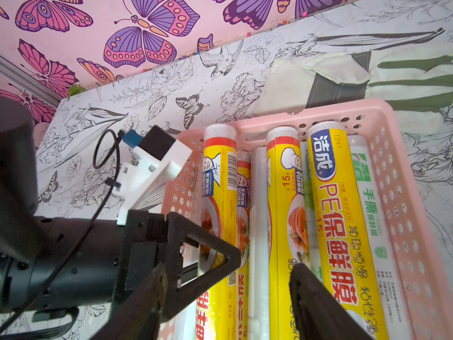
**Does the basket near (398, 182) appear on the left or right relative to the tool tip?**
right

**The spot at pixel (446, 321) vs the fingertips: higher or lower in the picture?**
lower

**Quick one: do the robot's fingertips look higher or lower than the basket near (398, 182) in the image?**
lower

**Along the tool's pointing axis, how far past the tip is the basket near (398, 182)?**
8.8 cm

